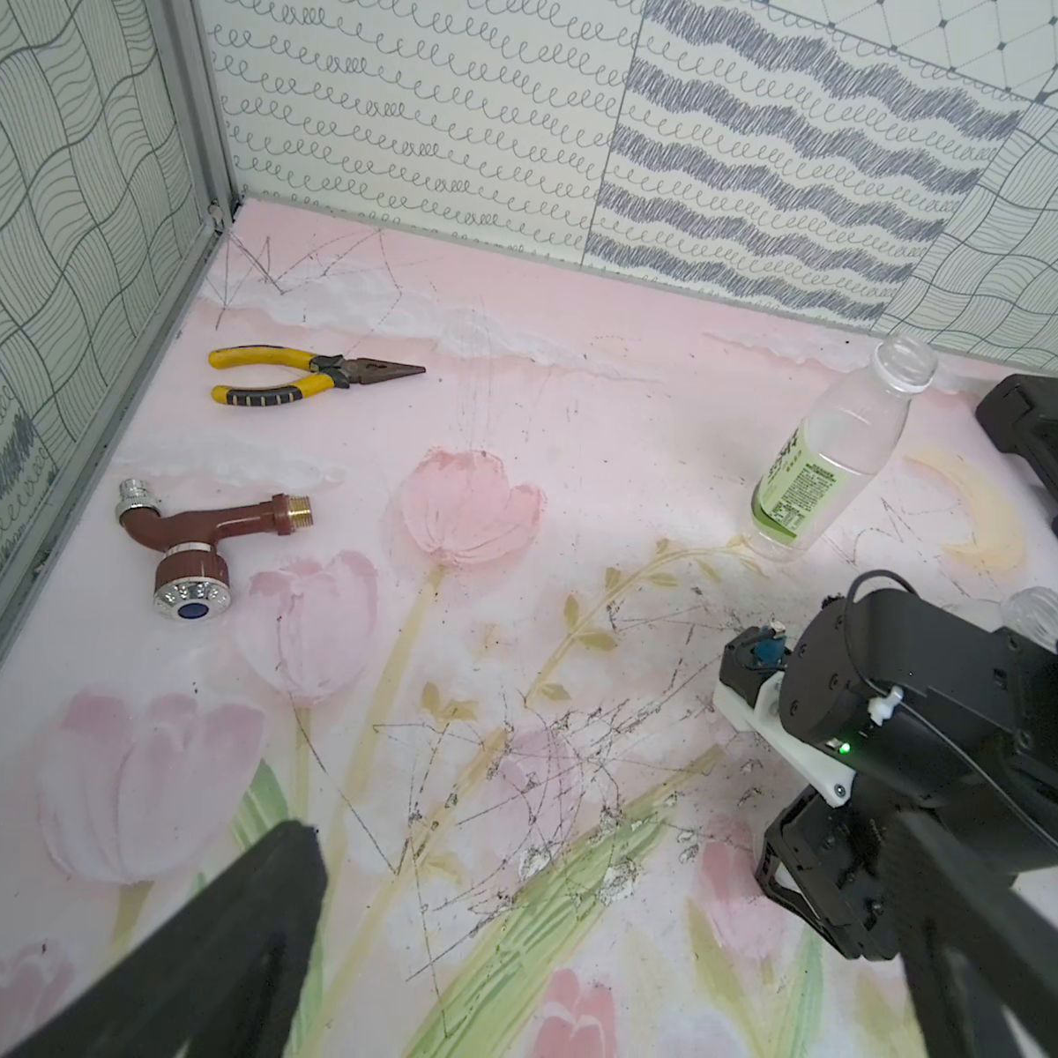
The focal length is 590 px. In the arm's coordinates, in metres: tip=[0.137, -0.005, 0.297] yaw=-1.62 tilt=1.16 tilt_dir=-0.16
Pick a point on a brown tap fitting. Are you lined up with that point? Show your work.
Brown tap fitting: pixel (192, 575)
Spot straight below the gripper: (468, 973)
Gap right in the picture: about -0.187 m
Gap up in the picture: about 0.174 m
Picture right, in the arm's axes = (cos(yaw), sin(yaw)) = (cos(-1.62), sin(-1.62)) = (-0.049, -0.999)
Picture up, in the arm's axes = (-sin(yaw), cos(yaw)) = (0.999, -0.049)
Move = gap right * picture right + gap up * picture up = -0.187 * (-0.049, -0.999) + 0.174 * (0.999, -0.049) = (0.183, 0.178) m
Goal = tip + move = (0.137, -0.005) + (0.183, 0.178) = (0.320, 0.173) m
Length of the move = sqrt(0.183^2 + 0.178^2) = 0.255 m
Lined up (within 0.02 m)? 0.255 >= 0.02, so no
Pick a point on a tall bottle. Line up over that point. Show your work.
Tall bottle: pixel (838, 450)
Spot straight below the gripper: (468, 973)
Gap right in the picture: about 0.214 m
Gap up in the picture: about 0.279 m
Picture right, in the arm's axes = (cos(yaw), sin(yaw)) = (cos(-1.62), sin(-1.62)) = (-0.049, -0.999)
Picture up, in the arm's axes = (-sin(yaw), cos(yaw)) = (0.999, -0.049)
Move = gap right * picture right + gap up * picture up = 0.214 * (-0.049, -0.999) + 0.279 * (0.999, -0.049) = (0.268, -0.227) m
Goal = tip + move = (0.137, -0.005) + (0.268, -0.227) = (0.405, -0.232) m
Length of the move = sqrt(0.268^2 + (-0.227)^2) = 0.351 m
Lined up already (within 0.02 m)? 0.351 >= 0.02, so no
